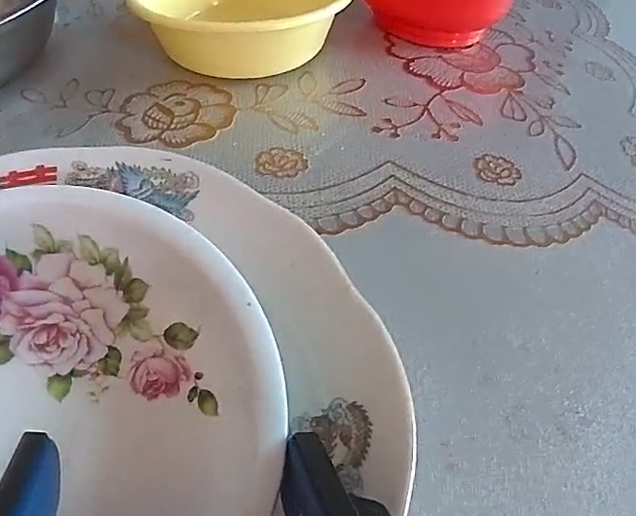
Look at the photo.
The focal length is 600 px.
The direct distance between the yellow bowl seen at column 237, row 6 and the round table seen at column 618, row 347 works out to 26.7 cm.
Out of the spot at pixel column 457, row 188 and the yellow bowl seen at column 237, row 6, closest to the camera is the spot at pixel column 457, row 188.
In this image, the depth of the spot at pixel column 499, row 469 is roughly 16.6 cm.
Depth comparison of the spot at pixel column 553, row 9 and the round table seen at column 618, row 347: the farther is the spot at pixel column 553, row 9.
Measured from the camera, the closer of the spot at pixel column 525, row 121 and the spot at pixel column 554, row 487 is the spot at pixel column 554, row 487.
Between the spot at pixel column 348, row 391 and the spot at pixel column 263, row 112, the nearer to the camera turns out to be the spot at pixel column 348, row 391.
